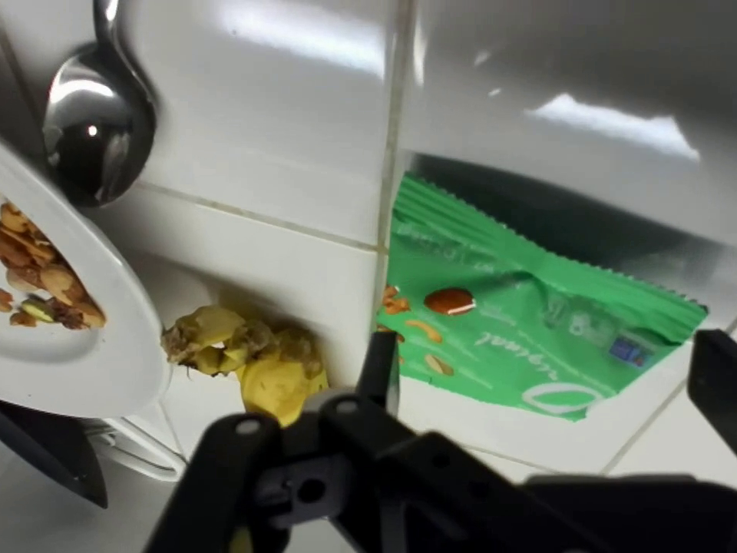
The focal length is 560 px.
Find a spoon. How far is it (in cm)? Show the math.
Location: (100, 123)
Opposite edges: (83, 205), (118, 31)
Size in the image = sqrt((118 - 83)**2 + (205 - 31)**2) = 177 px
Real size ~ 5.2 cm
Depth = focal length * real size / size in the image = 560 * 5.2 / 177 = 16.5 cm
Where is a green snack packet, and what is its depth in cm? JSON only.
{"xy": [514, 307], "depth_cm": 15.2}
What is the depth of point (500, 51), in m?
0.126
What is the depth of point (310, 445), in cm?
11.2
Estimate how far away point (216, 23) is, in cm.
13.7
